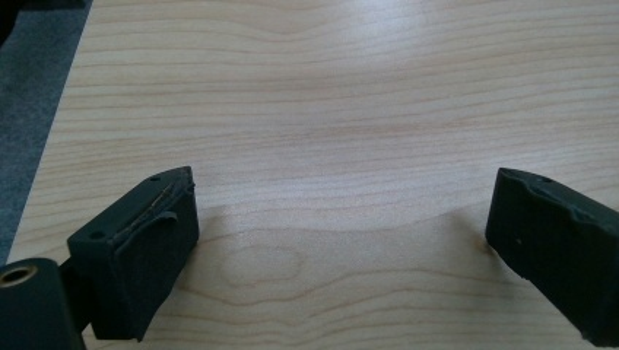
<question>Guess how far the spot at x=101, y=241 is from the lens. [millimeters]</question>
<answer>About 56 millimeters.</answer>
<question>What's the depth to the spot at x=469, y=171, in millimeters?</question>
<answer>About 108 millimeters.</answer>
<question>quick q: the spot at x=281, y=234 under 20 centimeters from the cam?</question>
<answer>Yes.</answer>
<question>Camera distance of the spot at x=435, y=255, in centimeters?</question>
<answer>About 9.7 centimeters.</answer>
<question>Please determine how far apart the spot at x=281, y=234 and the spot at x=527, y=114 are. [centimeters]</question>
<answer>About 10.0 centimeters.</answer>
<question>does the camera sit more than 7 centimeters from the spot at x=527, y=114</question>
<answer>Yes.</answer>
